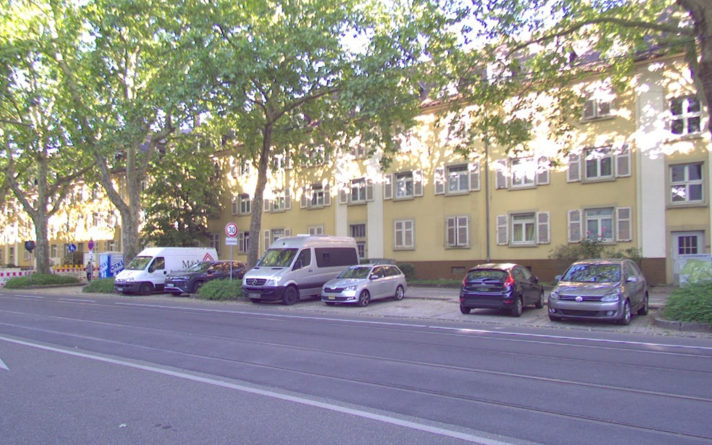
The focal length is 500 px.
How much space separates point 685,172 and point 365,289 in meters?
21.2

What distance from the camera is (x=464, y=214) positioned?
94.5ft

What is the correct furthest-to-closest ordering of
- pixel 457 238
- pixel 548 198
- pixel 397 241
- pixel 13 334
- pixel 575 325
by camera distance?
pixel 397 241 > pixel 457 238 > pixel 548 198 > pixel 575 325 > pixel 13 334

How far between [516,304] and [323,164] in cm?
2200

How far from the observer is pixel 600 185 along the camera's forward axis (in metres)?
25.3

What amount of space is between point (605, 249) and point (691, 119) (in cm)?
744

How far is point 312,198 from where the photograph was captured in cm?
3522

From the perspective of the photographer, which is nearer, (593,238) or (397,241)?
(593,238)

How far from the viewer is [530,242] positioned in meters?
27.0

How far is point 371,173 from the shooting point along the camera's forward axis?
32.1 m

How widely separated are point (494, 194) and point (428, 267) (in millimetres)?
5411

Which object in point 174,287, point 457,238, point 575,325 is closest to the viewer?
point 575,325

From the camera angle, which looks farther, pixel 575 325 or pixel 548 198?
pixel 548 198

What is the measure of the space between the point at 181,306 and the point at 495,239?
676 inches

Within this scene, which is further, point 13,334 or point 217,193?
point 217,193

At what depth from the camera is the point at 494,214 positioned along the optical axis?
27.9 metres

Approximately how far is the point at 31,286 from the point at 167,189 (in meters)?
11.3

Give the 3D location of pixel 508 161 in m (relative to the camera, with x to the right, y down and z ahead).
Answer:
(7.99, -3.09, 27.71)

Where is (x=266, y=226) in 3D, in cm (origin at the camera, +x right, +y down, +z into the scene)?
(-667, 31, 3669)

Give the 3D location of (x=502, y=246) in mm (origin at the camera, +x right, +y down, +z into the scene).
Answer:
(7717, 1272, 27560)

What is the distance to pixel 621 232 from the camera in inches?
971

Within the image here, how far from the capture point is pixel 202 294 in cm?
2059

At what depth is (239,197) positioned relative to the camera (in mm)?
38738
